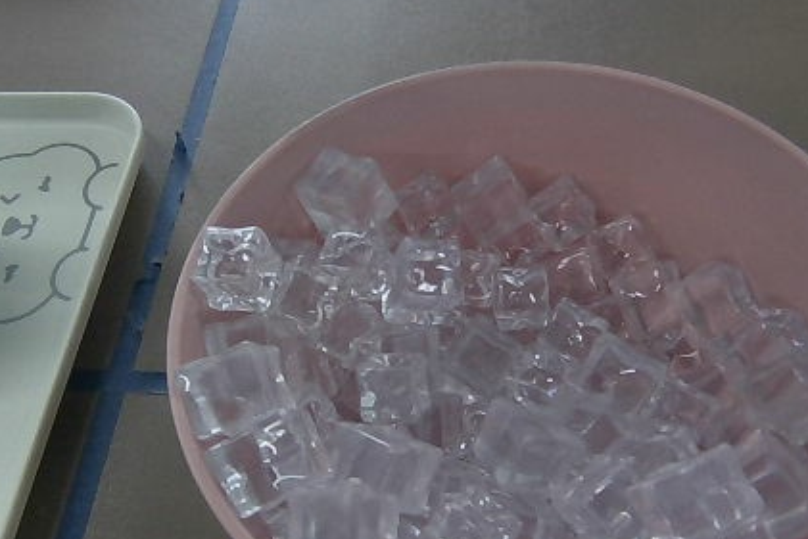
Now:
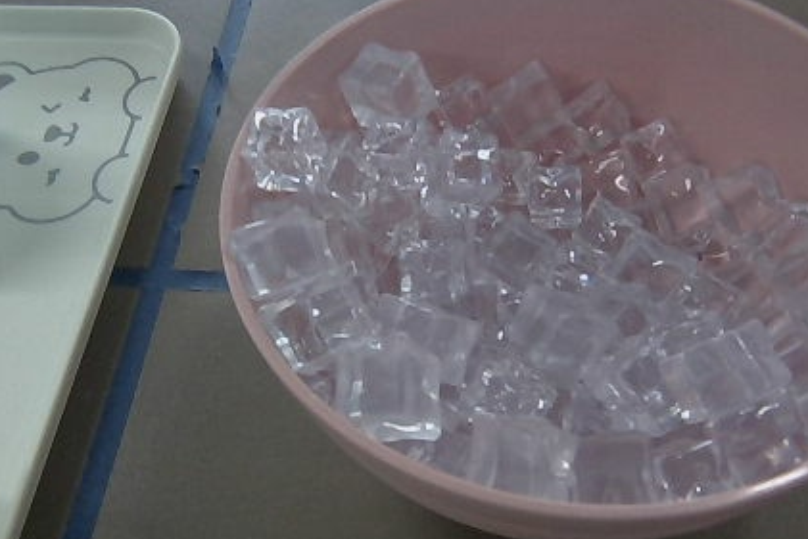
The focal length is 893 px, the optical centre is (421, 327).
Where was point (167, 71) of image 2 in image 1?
[129, 159]
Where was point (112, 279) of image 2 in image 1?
[69, 384]
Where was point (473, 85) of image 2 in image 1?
[435, 182]
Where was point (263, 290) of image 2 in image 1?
[214, 428]
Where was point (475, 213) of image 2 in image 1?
[438, 319]
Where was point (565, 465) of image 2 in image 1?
out of view
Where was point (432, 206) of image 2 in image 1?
[394, 313]
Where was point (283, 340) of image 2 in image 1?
[235, 477]
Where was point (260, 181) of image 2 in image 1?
[212, 302]
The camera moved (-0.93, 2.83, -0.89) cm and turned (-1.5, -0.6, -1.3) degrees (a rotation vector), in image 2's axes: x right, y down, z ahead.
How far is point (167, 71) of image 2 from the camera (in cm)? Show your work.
Same point in image 1: (129, 159)
Lens distortion: small
Corrected for the turn = (129, 159) rotated by (1.5, 0.6, 1.3) degrees = (142, 129)
Parallax in y = 129 - 71 = 58 px
Pixels from centre = 129 - 327 = -198 px
Depth = (focal length * move down - pixels from centre * move ahead) / parallax = (893 * 2.83 - (-198) * (-0.89)) / 58 = (2527.19 - 176.22) / 58 = 2350.97 / 58 = 40.5 cm
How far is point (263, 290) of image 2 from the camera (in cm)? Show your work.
Same point in image 1: (214, 428)
Lens distortion: small
Corrected for the turn = (214, 428) rotated by (1.5, 0.6, 1.3) degrees = (222, 400)
Parallax in y = 400 - 290 = 110 px
Pixels from centre = 400 - 327 = 73 px
Depth = (focal length * move down - pixels from centre * move ahead) / parallax = (893 * 2.83 - 73 * (-0.89)) / 110 = (2527.19 - (-64.97)) / 110 = 2592.16 / 110 = 23.6 cm
